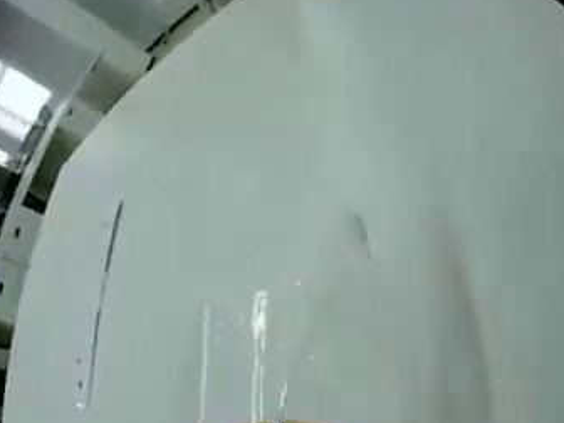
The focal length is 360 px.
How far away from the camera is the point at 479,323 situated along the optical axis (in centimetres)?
14.9

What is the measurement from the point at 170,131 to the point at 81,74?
14.615 ft

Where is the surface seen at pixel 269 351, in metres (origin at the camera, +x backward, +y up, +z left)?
(-0.218, -0.090, 0.008)

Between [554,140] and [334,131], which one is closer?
[554,140]

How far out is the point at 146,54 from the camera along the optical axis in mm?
4293

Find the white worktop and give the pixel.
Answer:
(479, 192)

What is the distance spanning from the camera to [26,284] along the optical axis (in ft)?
2.55

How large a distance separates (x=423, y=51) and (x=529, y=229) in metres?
0.17

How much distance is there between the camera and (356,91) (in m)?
0.28

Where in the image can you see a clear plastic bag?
(277, 334)

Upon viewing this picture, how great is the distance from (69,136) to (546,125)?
129.67 inches

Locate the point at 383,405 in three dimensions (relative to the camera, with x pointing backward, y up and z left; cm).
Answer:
(-15.8, -9.8, -5.4)

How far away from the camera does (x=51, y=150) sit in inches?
107.80

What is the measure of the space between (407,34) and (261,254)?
23.1 cm

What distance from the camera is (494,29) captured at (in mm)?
220

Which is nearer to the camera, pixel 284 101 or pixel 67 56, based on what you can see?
pixel 284 101

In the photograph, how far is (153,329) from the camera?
0.30 metres

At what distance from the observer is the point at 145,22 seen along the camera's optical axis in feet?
14.23

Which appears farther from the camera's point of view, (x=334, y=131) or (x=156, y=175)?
(x=156, y=175)
